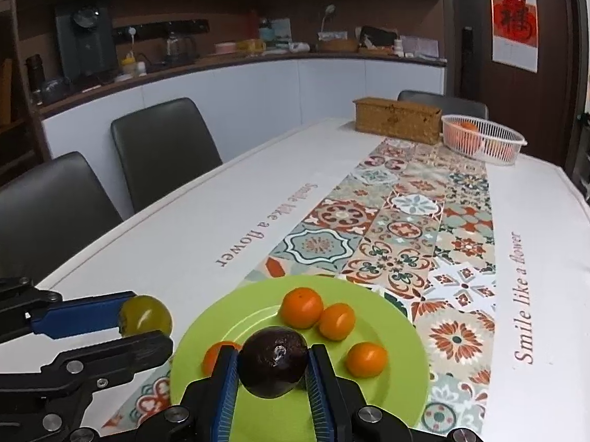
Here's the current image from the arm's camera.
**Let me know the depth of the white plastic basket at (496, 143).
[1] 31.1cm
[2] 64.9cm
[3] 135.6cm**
[2] 64.9cm

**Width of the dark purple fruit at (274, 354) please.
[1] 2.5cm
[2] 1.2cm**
[1] 2.5cm

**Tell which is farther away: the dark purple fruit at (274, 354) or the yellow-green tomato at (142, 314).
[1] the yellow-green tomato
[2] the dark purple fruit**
[1] the yellow-green tomato

